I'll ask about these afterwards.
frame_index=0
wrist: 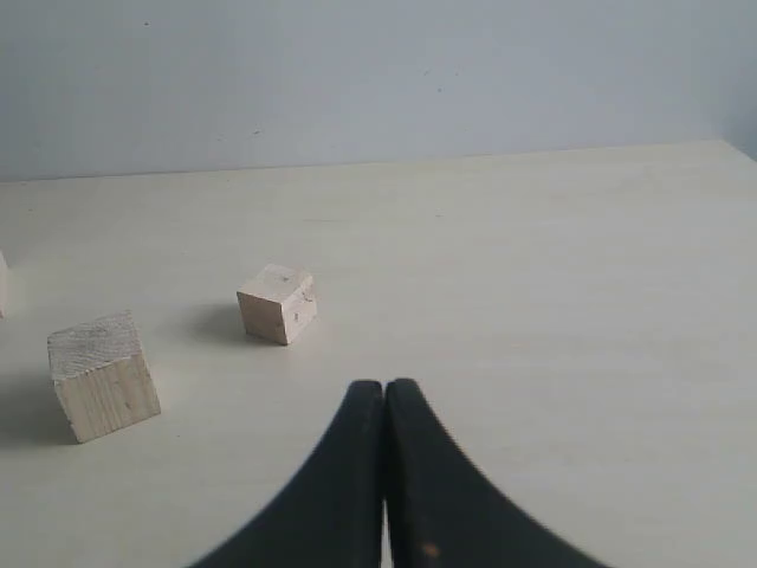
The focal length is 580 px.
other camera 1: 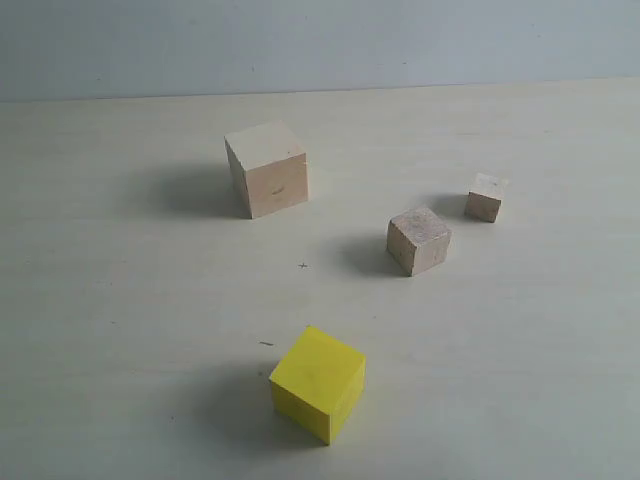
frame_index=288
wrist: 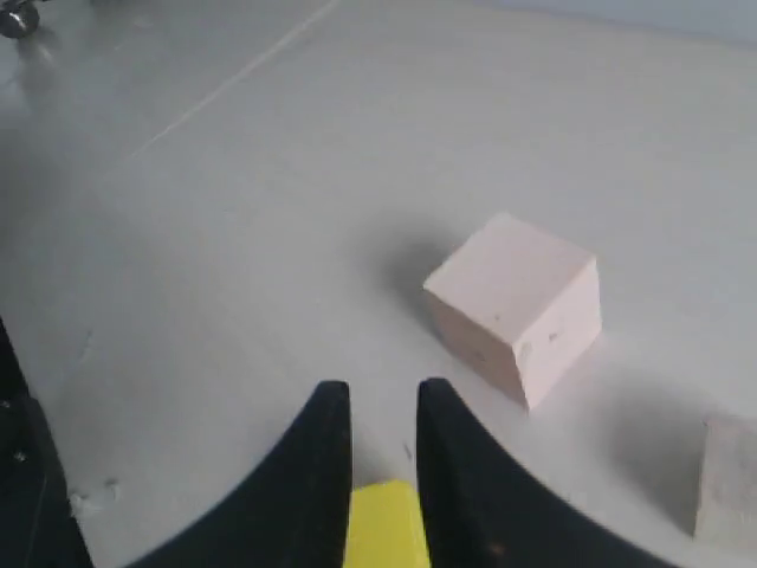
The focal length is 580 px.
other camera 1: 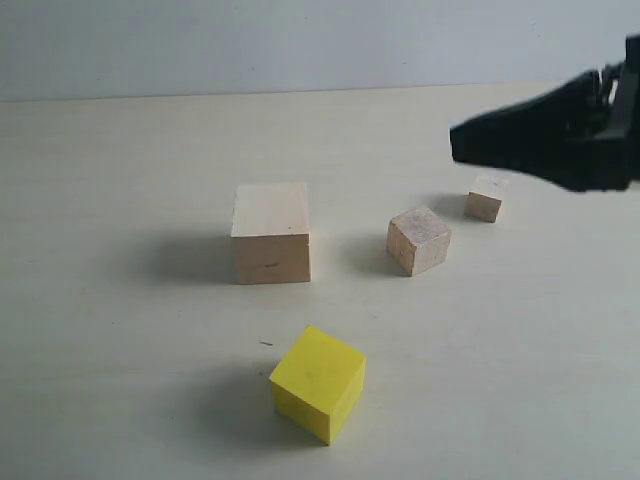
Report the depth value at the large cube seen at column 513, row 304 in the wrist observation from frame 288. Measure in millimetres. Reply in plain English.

The camera is 366 mm from the large cube seen at column 513, row 304 in the wrist observation from frame 288.

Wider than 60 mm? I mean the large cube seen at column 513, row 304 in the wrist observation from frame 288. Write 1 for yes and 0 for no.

1

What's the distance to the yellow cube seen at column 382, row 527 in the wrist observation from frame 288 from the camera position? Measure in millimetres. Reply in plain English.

It's roughly 325 mm from the lens.

